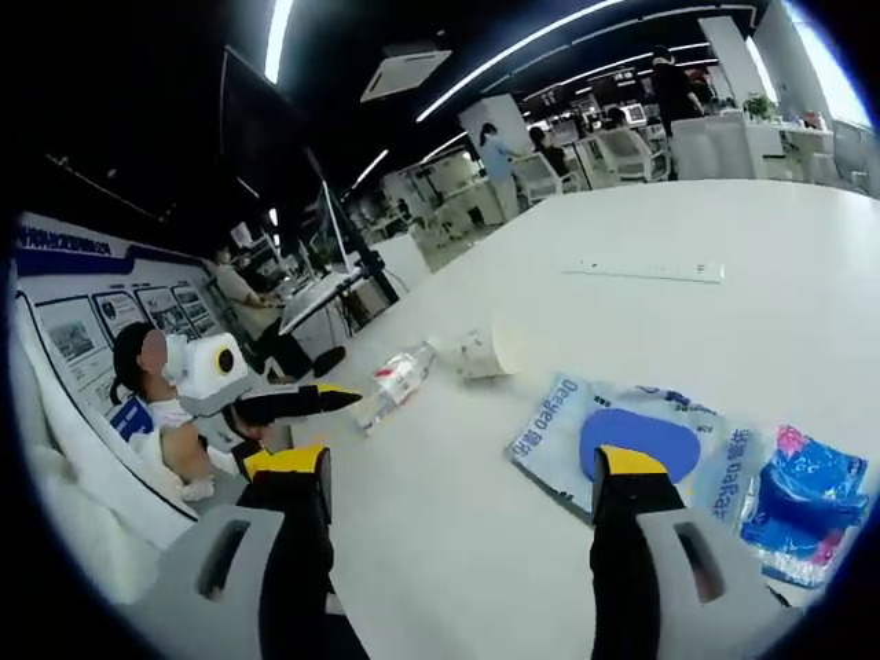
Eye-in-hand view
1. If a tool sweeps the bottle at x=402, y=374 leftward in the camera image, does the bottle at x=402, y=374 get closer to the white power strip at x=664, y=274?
no
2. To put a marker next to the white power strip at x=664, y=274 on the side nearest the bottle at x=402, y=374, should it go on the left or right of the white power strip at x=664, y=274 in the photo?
left
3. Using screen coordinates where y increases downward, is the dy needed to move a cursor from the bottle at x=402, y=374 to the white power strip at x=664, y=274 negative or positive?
negative
